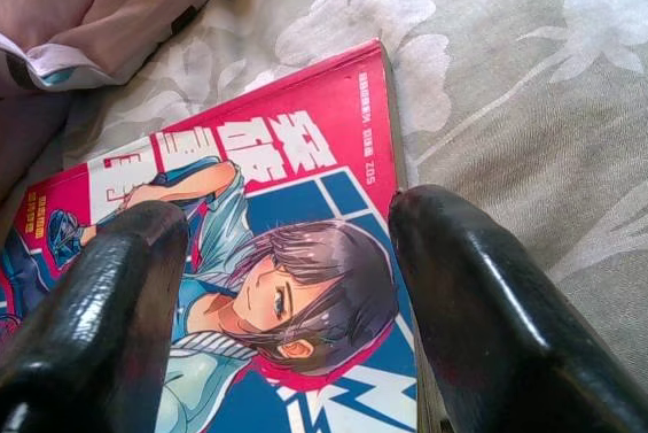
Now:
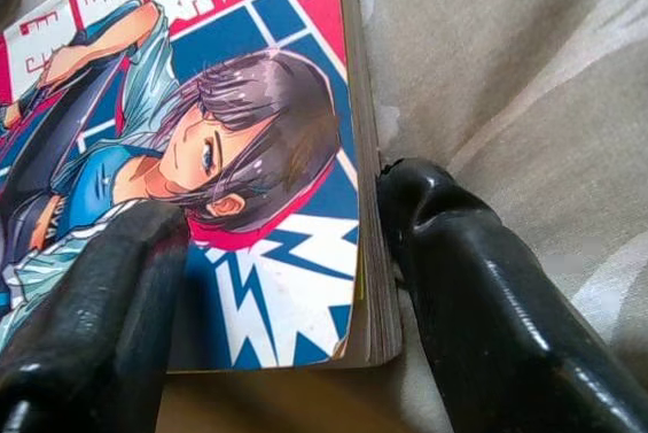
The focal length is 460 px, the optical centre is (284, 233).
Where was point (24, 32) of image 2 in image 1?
[107, 166]
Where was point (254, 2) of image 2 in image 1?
[322, 179]
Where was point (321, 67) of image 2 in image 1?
[381, 242]
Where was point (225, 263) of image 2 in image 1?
[296, 402]
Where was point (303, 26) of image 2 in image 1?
[365, 206]
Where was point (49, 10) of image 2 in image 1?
[133, 152]
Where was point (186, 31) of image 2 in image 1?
[260, 191]
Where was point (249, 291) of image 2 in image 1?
[319, 431]
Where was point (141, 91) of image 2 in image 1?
[217, 235]
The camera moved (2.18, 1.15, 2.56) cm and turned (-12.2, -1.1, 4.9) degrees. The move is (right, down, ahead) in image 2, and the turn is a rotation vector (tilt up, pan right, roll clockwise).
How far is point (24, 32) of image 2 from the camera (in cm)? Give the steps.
Same point in image 1: (107, 166)
Lens distortion: small
Corrected for the turn = (107, 166) rotated by (12.2, 1.1, -4.9) degrees = (99, 78)
Parallax in x = 99 - 24 = 75 px
Pixels from centre = 99 - 284 = -185 px
Depth = (focal length * move right - pixels from centre * move ahead) / parallax = (460 * 2.18 - (-185) * 2.56) / 75 = (1002.8 - (-473.6)) / 75 = 1476.4 / 75 = 19.7 cm
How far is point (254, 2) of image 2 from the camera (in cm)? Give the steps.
Same point in image 1: (322, 179)
Lens distortion: small
Corrected for the turn = (322, 179) rotated by (12.2, 1.1, -4.9) degrees = (324, 72)
Parallax in x = 324 - 254 = 70 px
Pixels from centre = 324 - 284 = 40 px
Depth = (focal length * move right - pixels from centre * move ahead) / parallax = (460 * 2.18 - 40 * 2.56) / 70 = (1002.8 - 102.4) / 70 = 900.4 / 70 = 12.9 cm
